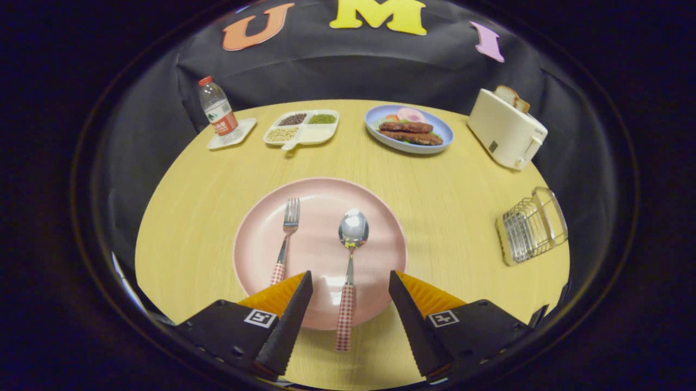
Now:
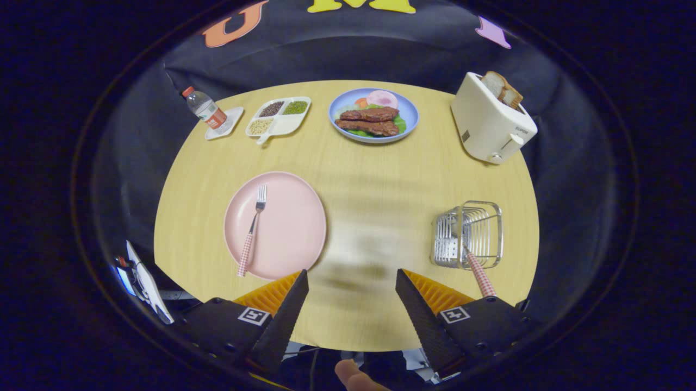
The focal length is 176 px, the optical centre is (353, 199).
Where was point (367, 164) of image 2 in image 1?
[420, 175]
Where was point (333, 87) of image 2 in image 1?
[355, 104]
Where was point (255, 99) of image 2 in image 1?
[268, 113]
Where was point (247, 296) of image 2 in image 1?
on the gripper
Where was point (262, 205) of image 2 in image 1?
[292, 226]
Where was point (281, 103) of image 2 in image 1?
[304, 115]
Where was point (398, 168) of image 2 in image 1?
[449, 178]
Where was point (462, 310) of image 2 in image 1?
on the gripper
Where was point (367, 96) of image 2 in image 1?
[397, 113]
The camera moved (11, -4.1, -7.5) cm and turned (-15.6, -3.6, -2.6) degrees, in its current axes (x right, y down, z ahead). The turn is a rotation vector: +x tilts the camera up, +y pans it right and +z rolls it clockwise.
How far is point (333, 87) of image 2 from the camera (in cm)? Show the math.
In image 1: (355, 104)
Lens distortion: too large to triangulate
Depth ~ 42.8 cm
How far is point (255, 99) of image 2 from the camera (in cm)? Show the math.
In image 1: (268, 113)
Lens distortion: too large to triangulate
Depth ~ 43.1 cm
